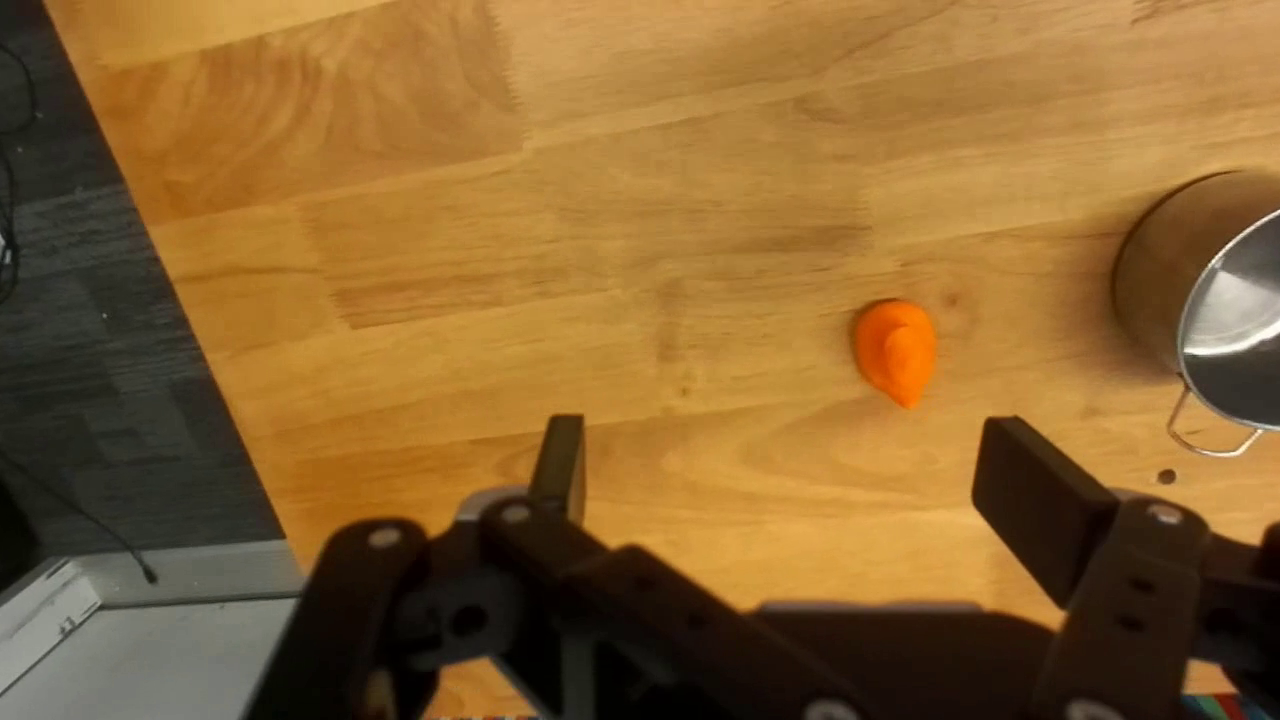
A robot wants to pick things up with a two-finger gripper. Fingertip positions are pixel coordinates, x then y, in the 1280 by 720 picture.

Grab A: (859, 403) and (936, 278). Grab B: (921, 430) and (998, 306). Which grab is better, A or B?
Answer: A

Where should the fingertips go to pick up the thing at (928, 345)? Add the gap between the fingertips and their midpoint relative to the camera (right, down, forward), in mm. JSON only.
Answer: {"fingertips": [[835, 363], [952, 316]], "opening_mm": 59, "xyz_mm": [123, -11, 361]}

